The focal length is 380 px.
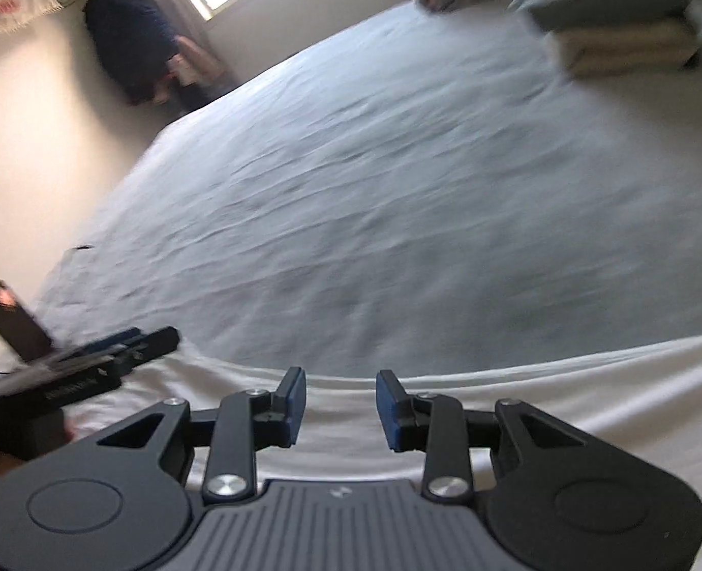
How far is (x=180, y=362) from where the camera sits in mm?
305

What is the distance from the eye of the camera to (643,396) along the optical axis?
4.81 inches

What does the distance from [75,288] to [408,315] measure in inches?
33.54

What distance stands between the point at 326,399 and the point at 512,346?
4.22 inches

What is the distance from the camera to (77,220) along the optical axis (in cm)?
178.7

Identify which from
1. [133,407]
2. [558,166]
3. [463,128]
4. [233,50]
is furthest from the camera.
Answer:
[233,50]

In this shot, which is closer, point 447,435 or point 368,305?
point 447,435

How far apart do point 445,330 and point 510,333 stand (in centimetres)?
3.7

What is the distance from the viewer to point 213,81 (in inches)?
91.98

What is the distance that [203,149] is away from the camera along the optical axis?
0.880 m

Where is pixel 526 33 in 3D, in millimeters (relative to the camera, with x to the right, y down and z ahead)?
(268, -376, 431)

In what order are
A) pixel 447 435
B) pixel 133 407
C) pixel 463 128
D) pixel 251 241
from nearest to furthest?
pixel 447 435 < pixel 133 407 < pixel 463 128 < pixel 251 241

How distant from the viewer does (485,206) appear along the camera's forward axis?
25.3cm

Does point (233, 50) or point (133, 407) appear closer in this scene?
point (133, 407)

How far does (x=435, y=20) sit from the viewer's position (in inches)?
27.81

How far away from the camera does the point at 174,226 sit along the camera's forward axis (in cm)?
57.8

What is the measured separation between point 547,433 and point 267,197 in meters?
0.431

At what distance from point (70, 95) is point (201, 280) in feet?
8.109

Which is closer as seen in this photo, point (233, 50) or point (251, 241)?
point (251, 241)

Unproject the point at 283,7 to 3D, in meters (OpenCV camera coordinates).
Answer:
(-0.437, -1.862, 2.016)

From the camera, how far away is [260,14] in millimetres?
2064

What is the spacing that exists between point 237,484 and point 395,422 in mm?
50

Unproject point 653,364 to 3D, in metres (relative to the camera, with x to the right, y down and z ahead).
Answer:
(0.136, 0.035, 0.127)
